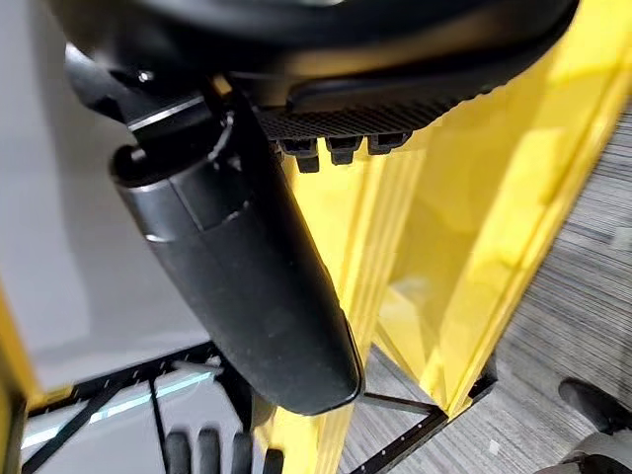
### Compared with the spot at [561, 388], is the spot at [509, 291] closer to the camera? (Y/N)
Y

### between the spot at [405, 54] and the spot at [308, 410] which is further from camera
Farther: the spot at [308, 410]

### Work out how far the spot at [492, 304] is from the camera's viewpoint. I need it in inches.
23.1 in or so.

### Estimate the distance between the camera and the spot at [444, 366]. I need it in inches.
Close to 27.1 in.

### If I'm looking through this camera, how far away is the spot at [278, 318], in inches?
Maybe 2.7 in.

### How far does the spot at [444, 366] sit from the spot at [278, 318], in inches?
I get 29.2 in.

